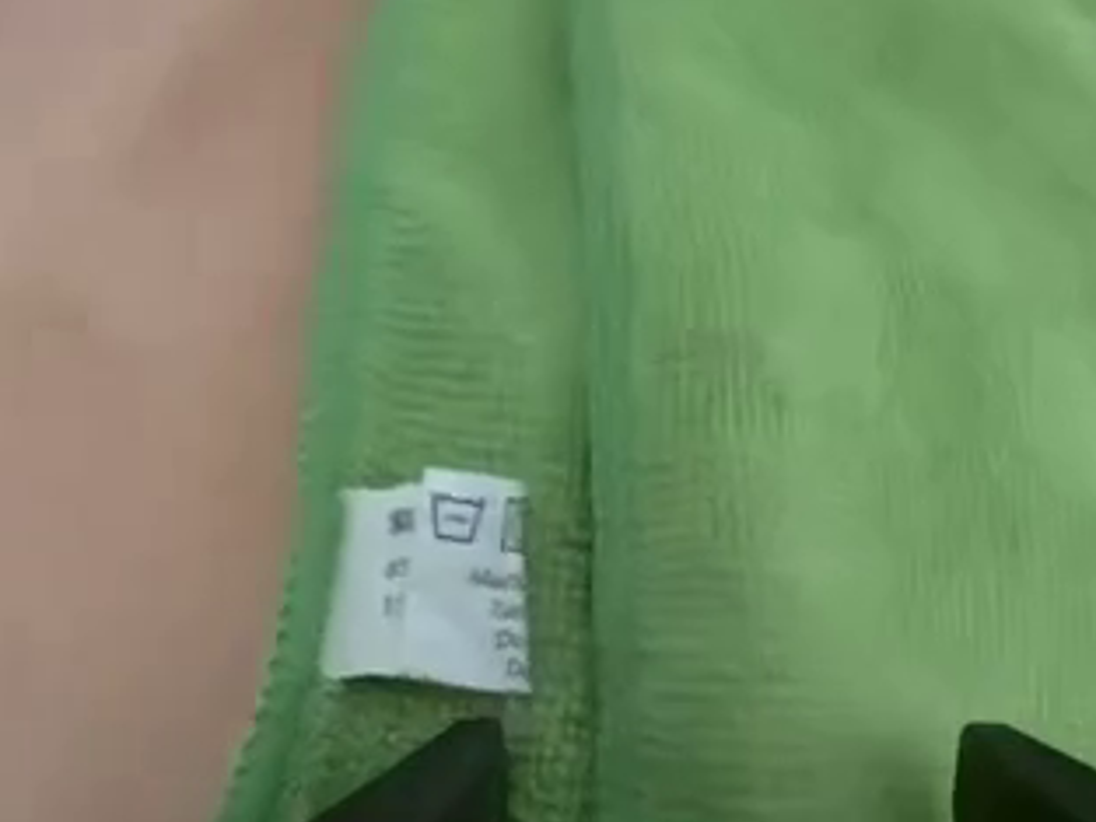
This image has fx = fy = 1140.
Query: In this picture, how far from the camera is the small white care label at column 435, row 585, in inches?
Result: 4 in
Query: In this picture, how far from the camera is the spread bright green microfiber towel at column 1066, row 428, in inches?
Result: 5 in
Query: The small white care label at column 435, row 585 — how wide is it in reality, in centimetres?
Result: 2 cm
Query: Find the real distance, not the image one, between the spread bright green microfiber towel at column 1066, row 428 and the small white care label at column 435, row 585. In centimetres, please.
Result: 7 cm
